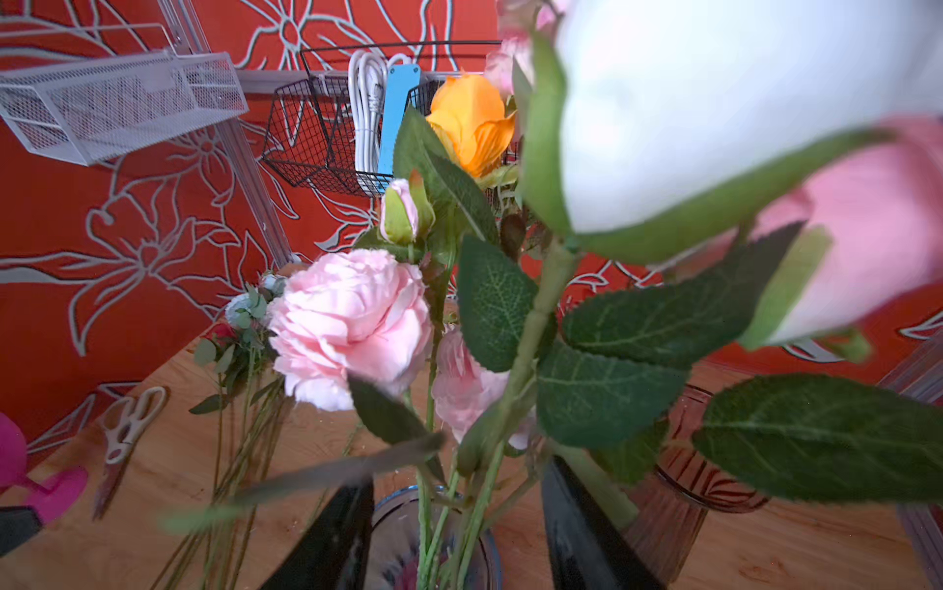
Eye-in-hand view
> Relative to where the hand is now, is the vase near x=394, y=539 left or right?
left
> In the picture from the camera on the wrist, what's the up/down difference between the vase near x=394, y=539 and the gripper's direction line?
165 mm down
> Need depth of the vase near x=394, y=539 from the camera.
233 mm
